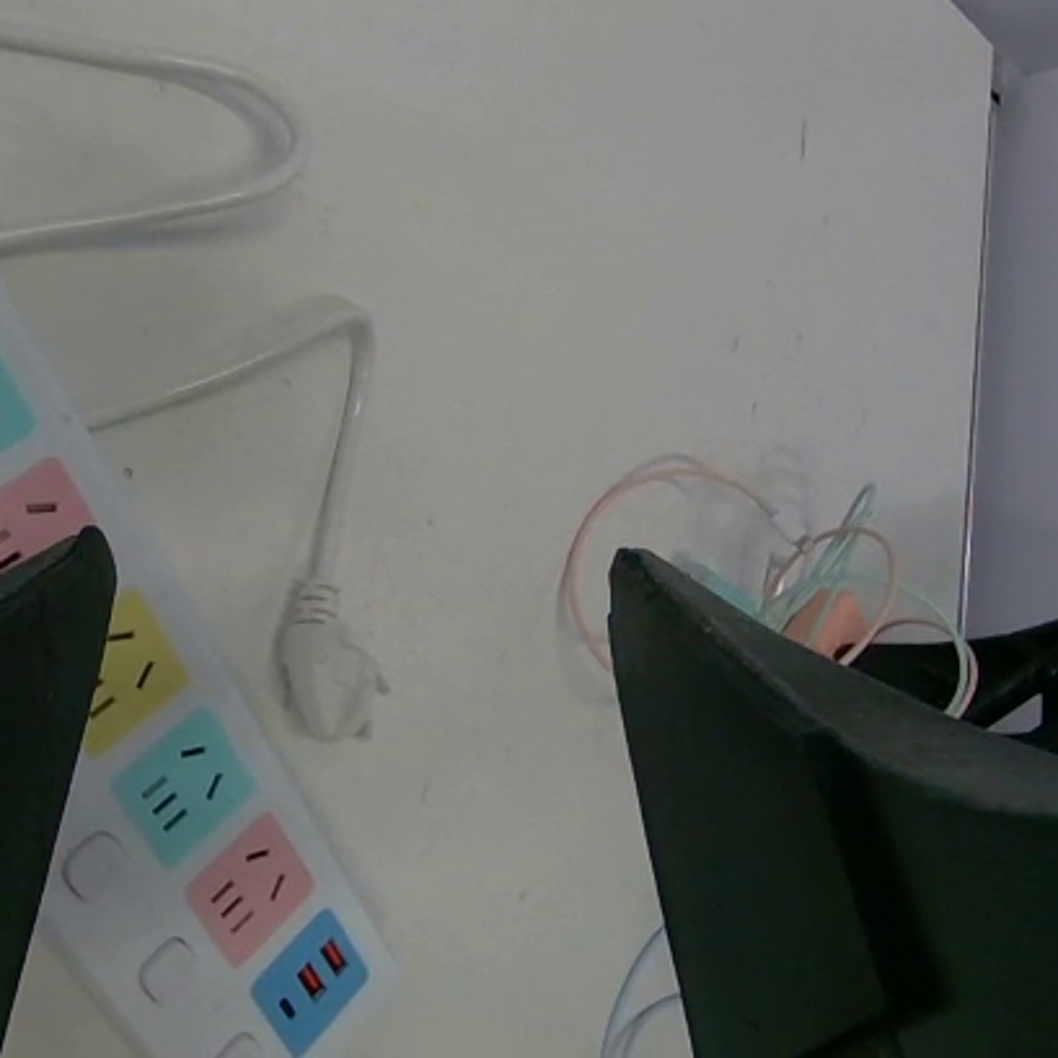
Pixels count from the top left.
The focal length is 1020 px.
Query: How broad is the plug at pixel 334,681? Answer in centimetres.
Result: 2.5 cm
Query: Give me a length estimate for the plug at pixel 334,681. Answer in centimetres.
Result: 5.0 cm
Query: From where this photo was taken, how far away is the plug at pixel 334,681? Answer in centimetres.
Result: 32.9 cm
